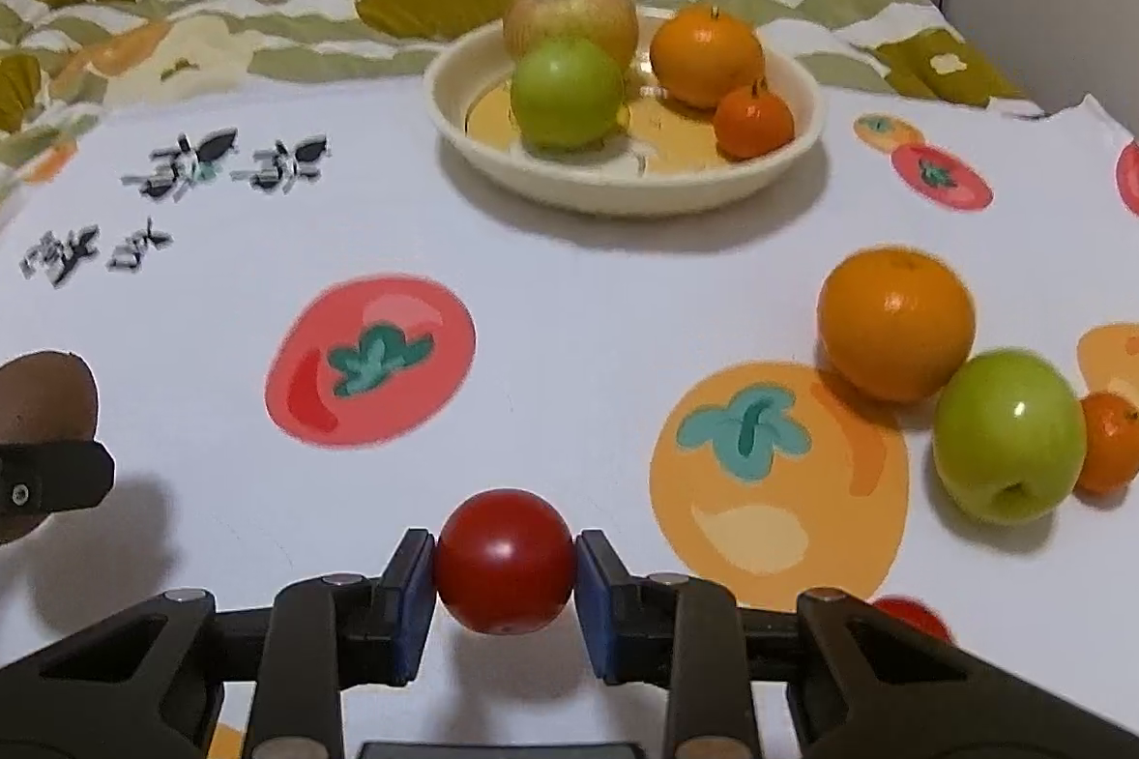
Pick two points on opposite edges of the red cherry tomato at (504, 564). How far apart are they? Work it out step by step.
Physical size ~ 2.8 cm
Edge pixels: (504, 489), (504, 633)
Size in the image = 633 - 489 = 144 px
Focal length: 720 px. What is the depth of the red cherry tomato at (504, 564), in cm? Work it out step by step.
Depth = focal length * physical size / size in the image = 720 * 2.8 / 144 = 14.0 cm
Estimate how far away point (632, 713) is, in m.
0.17
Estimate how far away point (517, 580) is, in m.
0.13
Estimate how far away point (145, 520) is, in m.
0.22
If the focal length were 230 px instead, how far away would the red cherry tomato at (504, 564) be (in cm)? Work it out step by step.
Depth = focal length * physical size / size in the image = 230 * 2.8 / 144 = 4.5 cm
